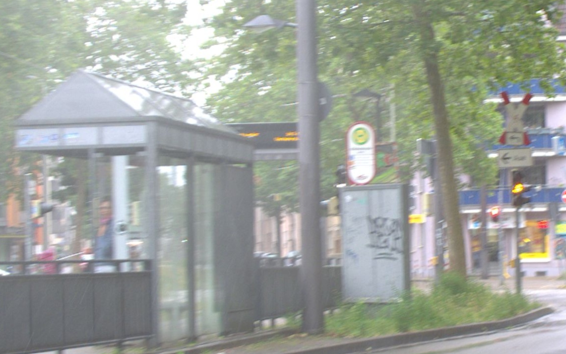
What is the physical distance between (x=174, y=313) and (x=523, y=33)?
20.3 meters

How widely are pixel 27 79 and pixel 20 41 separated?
160 inches

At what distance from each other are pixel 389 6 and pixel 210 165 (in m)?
9.74

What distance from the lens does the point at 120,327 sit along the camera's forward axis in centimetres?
1754

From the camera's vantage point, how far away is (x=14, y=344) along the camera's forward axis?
15285 mm

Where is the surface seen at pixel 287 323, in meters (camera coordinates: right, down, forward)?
(0.06, 2.04, 23.83)

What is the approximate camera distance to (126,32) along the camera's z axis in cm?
7680

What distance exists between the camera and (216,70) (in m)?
80.1

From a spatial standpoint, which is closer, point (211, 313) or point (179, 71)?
point (211, 313)

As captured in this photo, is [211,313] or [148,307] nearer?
[148,307]

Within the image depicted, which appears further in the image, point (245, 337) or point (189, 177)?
point (245, 337)

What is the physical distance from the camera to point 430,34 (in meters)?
32.2

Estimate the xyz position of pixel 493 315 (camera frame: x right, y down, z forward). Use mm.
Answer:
(3927, 2558, 31618)

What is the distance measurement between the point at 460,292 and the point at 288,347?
1154 centimetres

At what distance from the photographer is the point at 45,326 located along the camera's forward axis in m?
15.9

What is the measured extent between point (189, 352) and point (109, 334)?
1684 mm

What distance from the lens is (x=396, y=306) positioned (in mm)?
26375

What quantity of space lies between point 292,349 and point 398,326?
4.23 metres

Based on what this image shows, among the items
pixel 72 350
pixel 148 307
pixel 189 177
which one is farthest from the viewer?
pixel 189 177

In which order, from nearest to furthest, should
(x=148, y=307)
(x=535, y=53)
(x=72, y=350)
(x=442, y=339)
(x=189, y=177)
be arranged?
(x=72, y=350) < (x=148, y=307) < (x=189, y=177) < (x=442, y=339) < (x=535, y=53)

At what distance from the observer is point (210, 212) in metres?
20.4

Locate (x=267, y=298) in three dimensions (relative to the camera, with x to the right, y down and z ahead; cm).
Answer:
(-21, 160, 2266)

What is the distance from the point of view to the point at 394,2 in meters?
32.1
